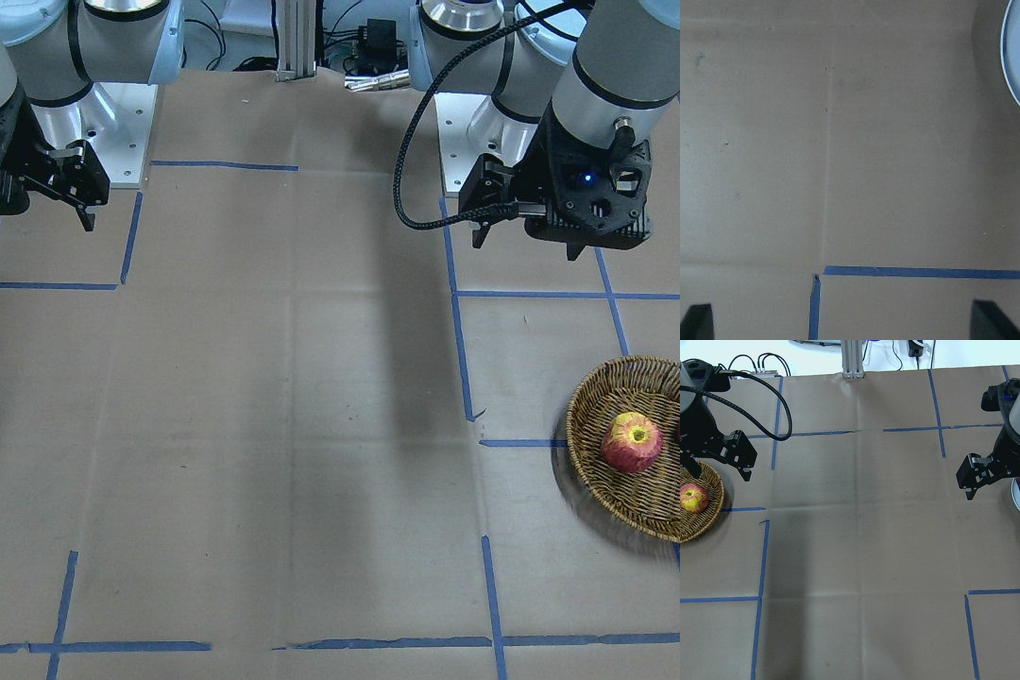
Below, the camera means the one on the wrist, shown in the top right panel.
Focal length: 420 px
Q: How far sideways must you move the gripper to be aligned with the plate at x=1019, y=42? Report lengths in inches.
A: right: 7.0 inches
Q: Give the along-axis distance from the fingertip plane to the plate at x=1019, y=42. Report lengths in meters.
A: 0.231 meters
